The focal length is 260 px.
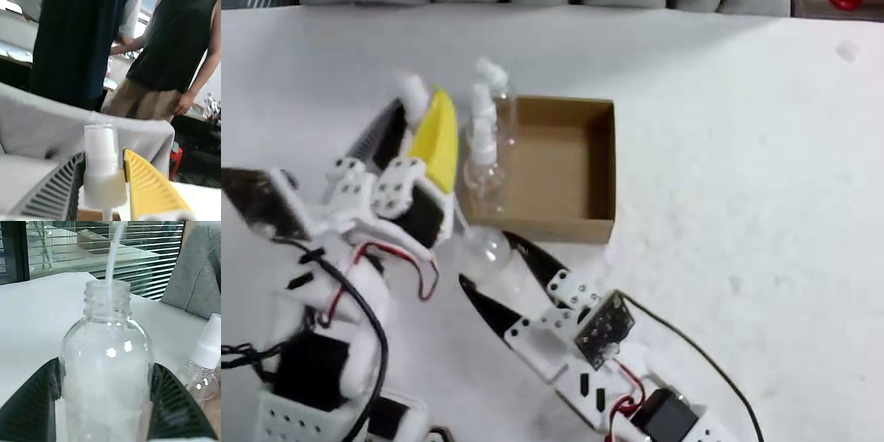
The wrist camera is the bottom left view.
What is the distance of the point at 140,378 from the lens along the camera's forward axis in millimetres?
124

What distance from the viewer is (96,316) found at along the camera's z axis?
0.386 ft

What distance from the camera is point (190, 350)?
45.5 cm

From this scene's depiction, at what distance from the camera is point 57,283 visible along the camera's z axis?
26.64 inches

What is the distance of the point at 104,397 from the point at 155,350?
0.33 m

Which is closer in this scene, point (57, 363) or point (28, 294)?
point (57, 363)

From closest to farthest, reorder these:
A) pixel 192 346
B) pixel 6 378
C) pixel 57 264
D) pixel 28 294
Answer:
pixel 6 378 < pixel 192 346 < pixel 28 294 < pixel 57 264

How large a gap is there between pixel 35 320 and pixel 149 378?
0.40 metres

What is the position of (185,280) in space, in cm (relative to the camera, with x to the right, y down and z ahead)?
(13.7, -9.3, 48.3)

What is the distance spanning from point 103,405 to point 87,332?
36 mm

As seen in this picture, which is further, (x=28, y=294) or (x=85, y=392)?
(x=28, y=294)

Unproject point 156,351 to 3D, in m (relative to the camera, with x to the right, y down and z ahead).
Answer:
(0.077, 0.033, 0.440)

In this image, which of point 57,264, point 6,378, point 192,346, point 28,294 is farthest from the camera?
point 57,264

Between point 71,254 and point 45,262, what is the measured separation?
9.1 centimetres

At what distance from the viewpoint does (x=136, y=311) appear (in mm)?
573

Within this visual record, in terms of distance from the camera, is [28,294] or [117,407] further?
[28,294]

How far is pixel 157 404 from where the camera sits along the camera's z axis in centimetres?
10.0

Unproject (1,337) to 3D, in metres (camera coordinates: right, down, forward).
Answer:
(-0.178, 0.009, 0.428)

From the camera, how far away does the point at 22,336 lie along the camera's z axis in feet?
1.44

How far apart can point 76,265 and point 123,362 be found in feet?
2.49

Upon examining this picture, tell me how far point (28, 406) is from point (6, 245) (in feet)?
2.09

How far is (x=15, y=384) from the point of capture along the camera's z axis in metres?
0.34

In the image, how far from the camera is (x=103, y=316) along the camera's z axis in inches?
4.61
